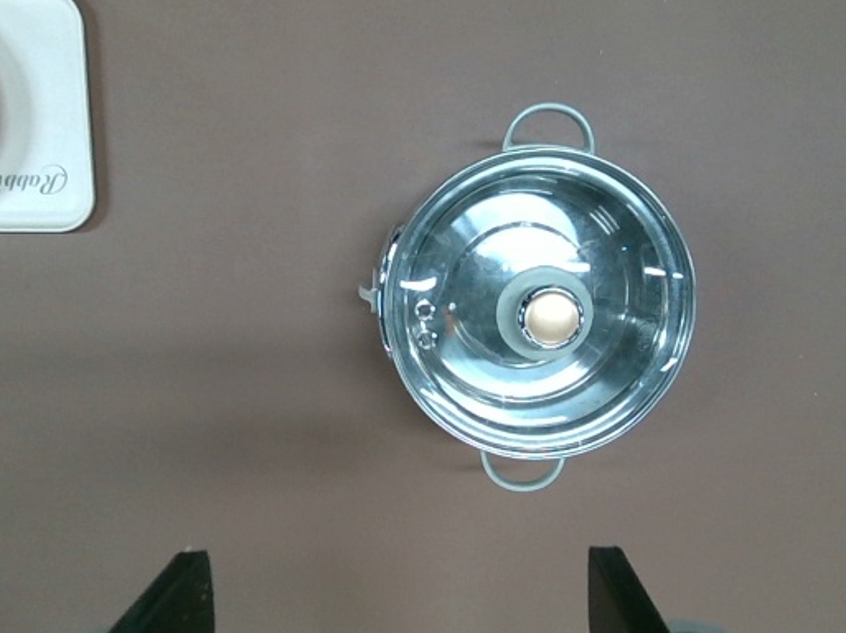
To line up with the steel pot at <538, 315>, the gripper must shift right.
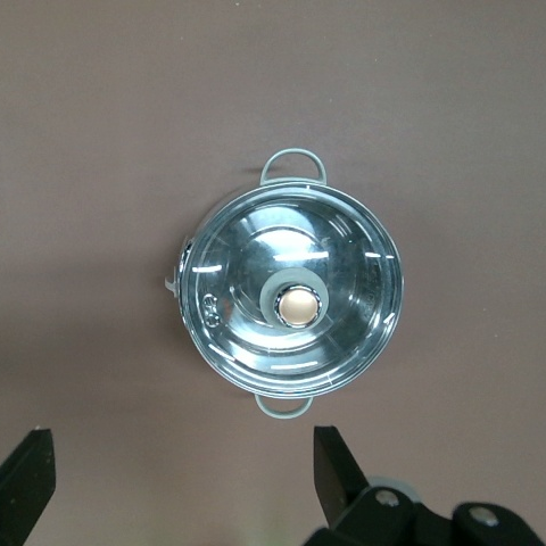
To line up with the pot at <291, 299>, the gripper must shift right.
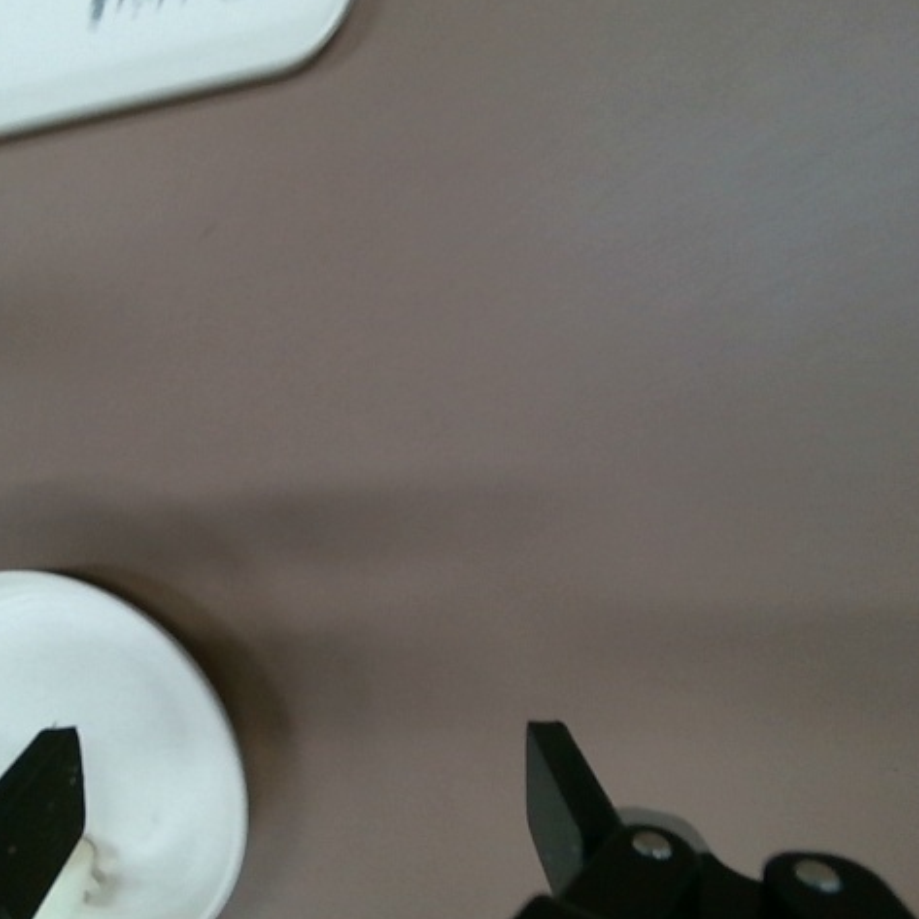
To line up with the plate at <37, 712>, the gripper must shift left.
